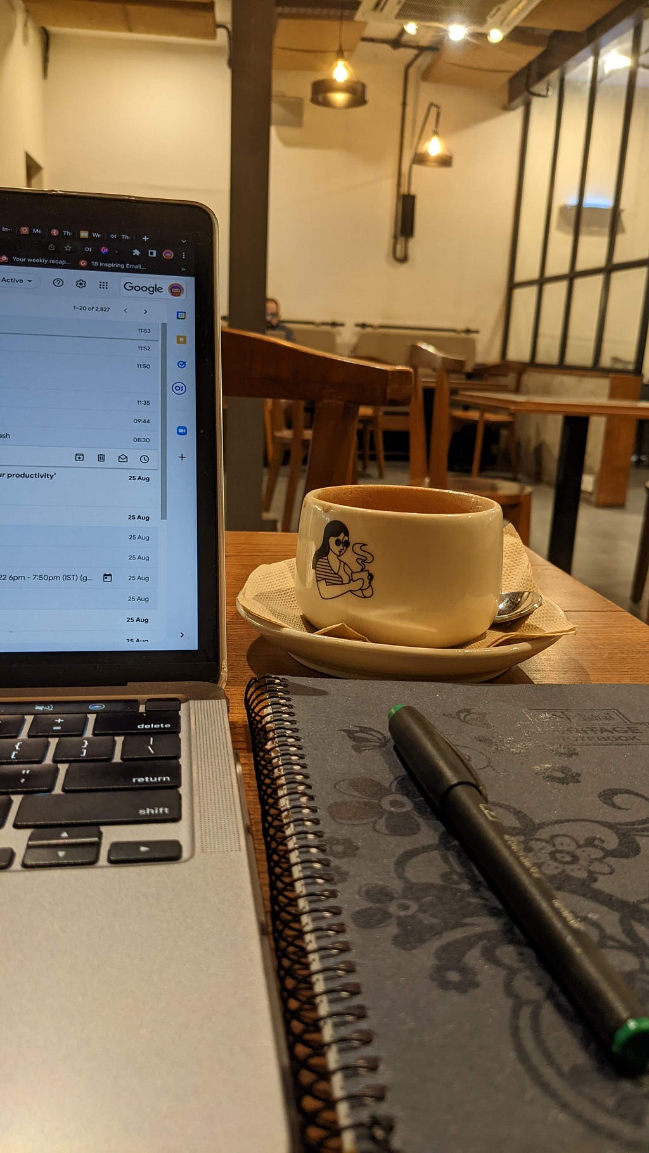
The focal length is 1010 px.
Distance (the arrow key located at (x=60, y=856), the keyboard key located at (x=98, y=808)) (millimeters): 19
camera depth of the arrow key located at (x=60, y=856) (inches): 10.1
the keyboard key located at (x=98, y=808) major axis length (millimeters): 44
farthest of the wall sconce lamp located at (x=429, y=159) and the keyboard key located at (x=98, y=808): wall sconce lamp
